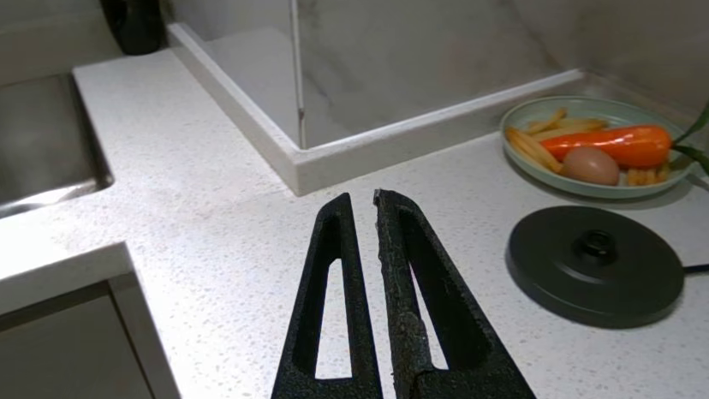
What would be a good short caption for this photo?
Robot gripper over a kitchen counter
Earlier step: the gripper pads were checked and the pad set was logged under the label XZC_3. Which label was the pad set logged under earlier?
XZC_3
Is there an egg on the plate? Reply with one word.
Yes
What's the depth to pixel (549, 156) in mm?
around 598 mm
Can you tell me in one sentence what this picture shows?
A black gripper reaches over a speckled white countertop with a sink on the left, and a round black base and a plate of food on the right.
